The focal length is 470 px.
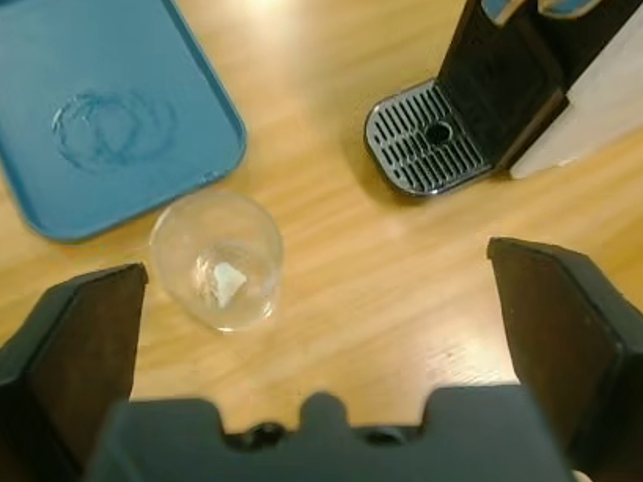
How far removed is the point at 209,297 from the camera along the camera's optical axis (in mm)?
324

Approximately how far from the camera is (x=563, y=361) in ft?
0.292

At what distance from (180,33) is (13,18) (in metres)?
0.134

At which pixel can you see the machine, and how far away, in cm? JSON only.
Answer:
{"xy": [584, 3], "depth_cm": 22.7}

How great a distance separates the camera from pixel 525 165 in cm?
35.4

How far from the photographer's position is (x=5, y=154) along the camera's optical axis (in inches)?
13.75

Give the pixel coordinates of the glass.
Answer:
(217, 262)

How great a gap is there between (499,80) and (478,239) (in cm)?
11.1

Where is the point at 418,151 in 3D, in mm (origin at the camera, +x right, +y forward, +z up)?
(71, 355, 65)

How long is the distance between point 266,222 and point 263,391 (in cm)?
12.2

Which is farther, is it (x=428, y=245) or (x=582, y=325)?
(x=428, y=245)

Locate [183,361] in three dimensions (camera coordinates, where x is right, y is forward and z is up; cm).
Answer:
(-9.5, 31.0, -8.3)

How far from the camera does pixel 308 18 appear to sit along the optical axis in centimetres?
41.8

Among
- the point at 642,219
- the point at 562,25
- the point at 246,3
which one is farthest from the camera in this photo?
the point at 246,3

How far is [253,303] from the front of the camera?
1.070ft

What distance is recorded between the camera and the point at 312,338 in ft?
1.061

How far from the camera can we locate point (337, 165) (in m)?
0.372

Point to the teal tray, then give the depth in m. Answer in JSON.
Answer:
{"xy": [88, 82], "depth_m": 0.377}

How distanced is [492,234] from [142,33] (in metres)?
0.320

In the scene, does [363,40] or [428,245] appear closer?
[428,245]
